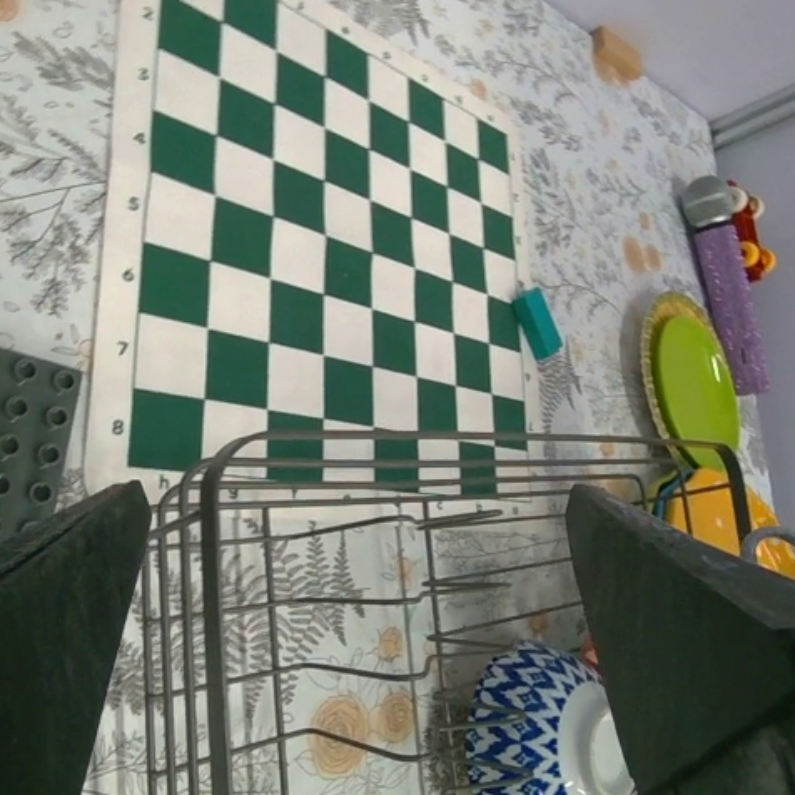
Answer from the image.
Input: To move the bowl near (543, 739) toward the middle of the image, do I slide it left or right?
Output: Left.
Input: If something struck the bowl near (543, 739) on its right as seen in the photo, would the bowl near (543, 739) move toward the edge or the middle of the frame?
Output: The middle.
